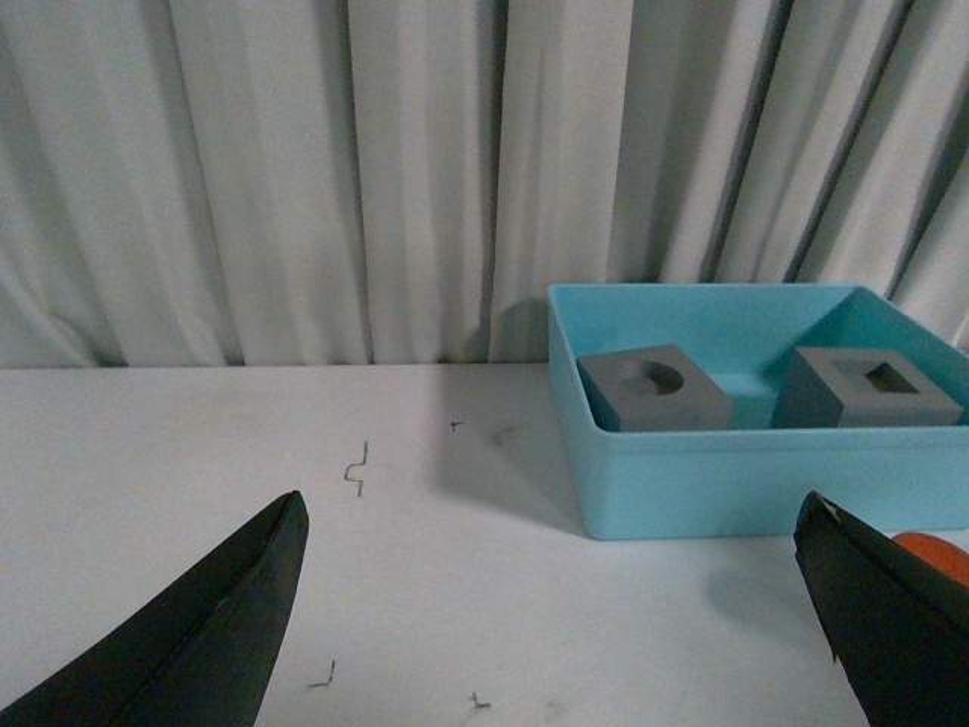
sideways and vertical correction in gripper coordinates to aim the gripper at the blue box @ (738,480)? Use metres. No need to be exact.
0.16 meters to the right; 0.19 meters down

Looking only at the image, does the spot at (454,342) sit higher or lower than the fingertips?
Higher

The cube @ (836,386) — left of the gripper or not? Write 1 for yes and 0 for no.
0

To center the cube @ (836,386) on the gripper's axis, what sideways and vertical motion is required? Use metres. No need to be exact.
0.26 meters to the right; 0.17 meters down

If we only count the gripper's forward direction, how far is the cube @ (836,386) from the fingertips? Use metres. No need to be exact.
About 0.31 meters

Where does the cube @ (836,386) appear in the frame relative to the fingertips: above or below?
Above

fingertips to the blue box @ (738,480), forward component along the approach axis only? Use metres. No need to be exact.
About 0.23 meters

